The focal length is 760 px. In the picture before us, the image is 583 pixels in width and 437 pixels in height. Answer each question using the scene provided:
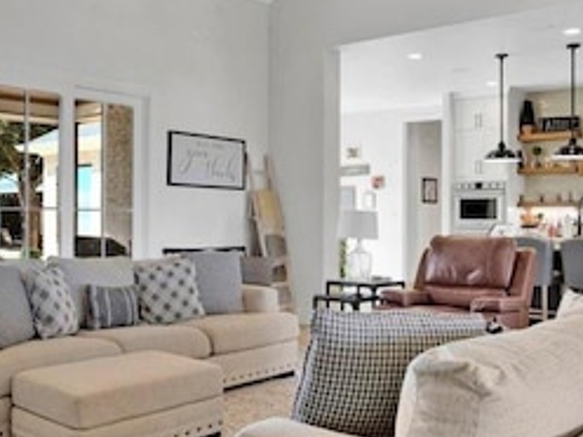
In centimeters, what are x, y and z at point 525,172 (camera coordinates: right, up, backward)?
(297, 58, -988)

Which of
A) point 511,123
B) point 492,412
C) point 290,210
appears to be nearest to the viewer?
point 492,412

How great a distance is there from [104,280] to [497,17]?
12.7 feet

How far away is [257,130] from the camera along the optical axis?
7599 millimetres

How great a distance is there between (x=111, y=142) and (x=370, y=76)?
3.58 metres

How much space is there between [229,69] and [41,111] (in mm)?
2088

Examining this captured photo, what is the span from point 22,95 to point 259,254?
9.07 ft

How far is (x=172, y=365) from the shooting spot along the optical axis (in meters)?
3.46

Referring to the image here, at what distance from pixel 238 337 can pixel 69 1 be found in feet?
10.4

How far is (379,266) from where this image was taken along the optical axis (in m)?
12.0

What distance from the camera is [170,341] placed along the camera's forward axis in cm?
419

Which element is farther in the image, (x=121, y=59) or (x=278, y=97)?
(x=278, y=97)

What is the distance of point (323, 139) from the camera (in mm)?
7316

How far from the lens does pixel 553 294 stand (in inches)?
307

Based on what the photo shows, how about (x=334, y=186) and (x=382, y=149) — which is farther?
(x=382, y=149)

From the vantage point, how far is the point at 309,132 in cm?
740

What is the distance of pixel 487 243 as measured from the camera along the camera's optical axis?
5921 mm

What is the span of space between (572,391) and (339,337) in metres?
0.56

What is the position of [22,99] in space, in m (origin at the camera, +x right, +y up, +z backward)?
(-2.08, 0.91, -5.72)

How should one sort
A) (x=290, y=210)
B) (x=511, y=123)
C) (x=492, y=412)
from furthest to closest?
(x=511, y=123)
(x=290, y=210)
(x=492, y=412)

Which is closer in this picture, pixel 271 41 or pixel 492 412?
pixel 492 412

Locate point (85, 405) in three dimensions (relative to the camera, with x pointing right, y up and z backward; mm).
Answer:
(-833, -753, -2983)

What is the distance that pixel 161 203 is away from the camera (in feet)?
21.8
